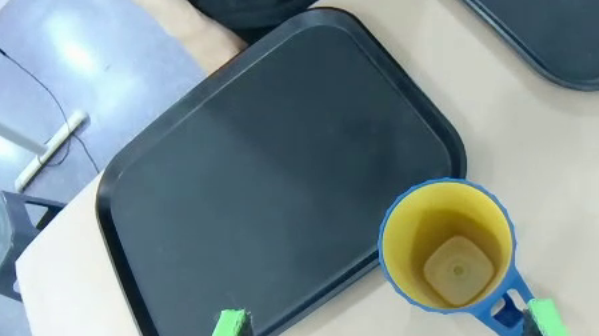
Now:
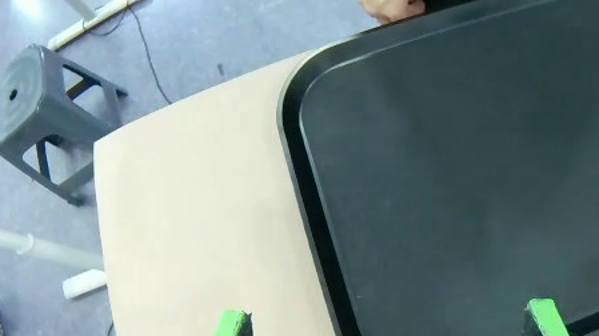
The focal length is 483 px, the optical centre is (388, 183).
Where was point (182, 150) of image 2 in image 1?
[58, 251]
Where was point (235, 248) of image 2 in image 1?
[95, 307]
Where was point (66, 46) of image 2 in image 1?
[30, 182]
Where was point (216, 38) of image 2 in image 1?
hidden
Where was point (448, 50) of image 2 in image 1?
[190, 129]
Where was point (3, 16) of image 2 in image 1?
out of view
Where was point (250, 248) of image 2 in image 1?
[102, 305]
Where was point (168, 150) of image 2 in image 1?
[52, 253]
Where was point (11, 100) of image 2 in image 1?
out of view
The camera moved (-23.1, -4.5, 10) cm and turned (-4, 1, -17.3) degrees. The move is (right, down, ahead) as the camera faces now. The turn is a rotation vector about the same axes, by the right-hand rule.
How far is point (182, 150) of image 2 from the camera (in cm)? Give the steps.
In image 1: (58, 251)
Lens distortion: too large to triangulate
Estimated depth ≈ 36.9 cm
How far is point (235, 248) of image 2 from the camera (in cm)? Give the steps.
In image 1: (95, 307)
Lens distortion: too large to triangulate
Estimated depth ≈ 34.1 cm
